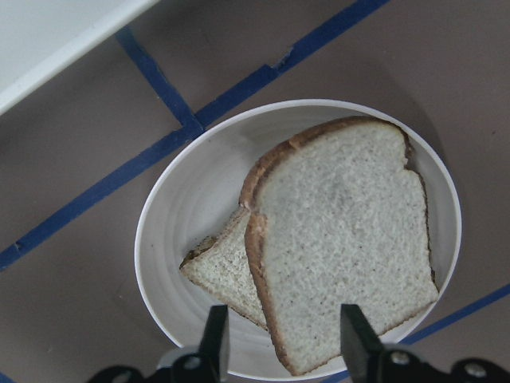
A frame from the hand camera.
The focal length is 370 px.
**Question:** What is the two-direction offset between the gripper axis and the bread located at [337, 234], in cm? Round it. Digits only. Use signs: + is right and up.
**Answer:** 3, 3

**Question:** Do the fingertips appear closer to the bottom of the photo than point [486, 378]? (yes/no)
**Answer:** no

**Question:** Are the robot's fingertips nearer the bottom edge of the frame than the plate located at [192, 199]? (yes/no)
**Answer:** yes

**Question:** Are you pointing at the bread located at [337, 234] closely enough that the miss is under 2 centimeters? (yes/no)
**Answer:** no

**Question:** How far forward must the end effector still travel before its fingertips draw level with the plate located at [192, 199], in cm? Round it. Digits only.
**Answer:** 7

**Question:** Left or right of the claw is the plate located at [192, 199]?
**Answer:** left

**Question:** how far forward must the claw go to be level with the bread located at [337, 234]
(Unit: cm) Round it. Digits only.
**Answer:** 4

